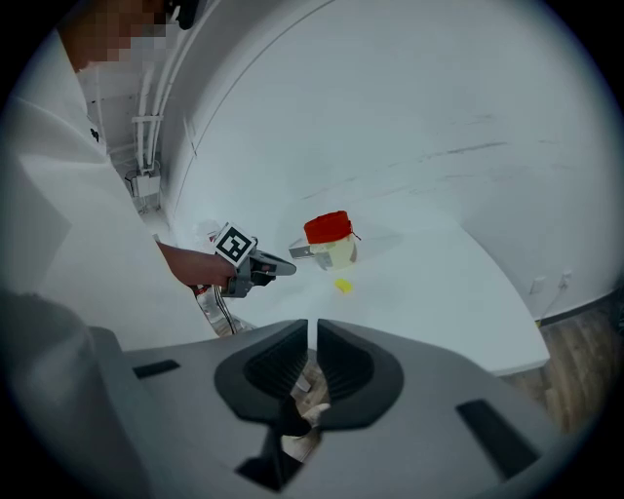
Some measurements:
| depth to the container located at x=330, y=242 | 0.514 metres. |
| closest to lens, the spot at pixel x=302, y=272 or the yellow block located at x=341, y=286 | The yellow block located at x=341, y=286. |
| camera depth of the spot at pixel x=412, y=196 | 0.537 metres. |
| depth of the spot at pixel x=200, y=144 | 1.143 metres. |
| the spot at pixel x=381, y=348 → the container located at x=330, y=242 length | 0.459 metres. |
| estimated 3D distance, the yellow block located at x=341, y=286 to the spot at pixel x=302, y=272 | 0.251 metres. |
| the spot at pixel x=373, y=213 to the spot at pixel x=200, y=144 straight line | 1.796 metres. |
